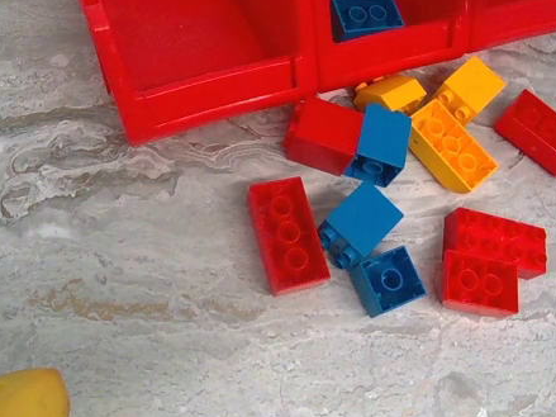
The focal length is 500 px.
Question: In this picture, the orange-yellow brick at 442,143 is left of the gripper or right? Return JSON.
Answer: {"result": "right"}

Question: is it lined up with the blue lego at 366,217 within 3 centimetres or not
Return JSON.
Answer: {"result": false}

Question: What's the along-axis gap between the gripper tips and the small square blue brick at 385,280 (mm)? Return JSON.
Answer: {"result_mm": 182}

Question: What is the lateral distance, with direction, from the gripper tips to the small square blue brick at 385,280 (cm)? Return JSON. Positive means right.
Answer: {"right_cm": 4.4}

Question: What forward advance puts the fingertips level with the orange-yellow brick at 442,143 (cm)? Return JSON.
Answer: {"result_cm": 25.1}

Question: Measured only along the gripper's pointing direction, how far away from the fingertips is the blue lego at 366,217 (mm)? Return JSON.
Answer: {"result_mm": 190}

